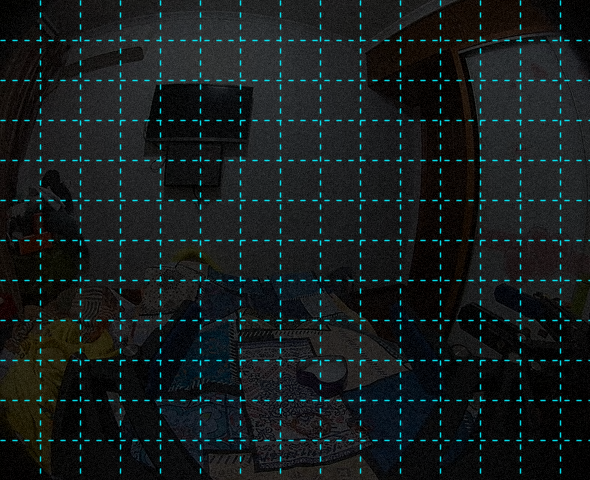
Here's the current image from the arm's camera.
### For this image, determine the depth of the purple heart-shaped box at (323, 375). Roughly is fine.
0.4 m

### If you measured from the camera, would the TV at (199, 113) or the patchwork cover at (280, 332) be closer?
the patchwork cover

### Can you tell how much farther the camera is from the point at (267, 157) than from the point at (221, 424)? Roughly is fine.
1.3 m

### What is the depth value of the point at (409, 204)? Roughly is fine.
2.1 m

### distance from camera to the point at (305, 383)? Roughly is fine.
0.4 m

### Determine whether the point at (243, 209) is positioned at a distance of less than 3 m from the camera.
yes

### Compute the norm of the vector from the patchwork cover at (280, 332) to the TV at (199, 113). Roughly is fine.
1.4 m

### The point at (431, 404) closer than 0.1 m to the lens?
no

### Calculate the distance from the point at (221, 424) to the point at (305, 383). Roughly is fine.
0.2 m

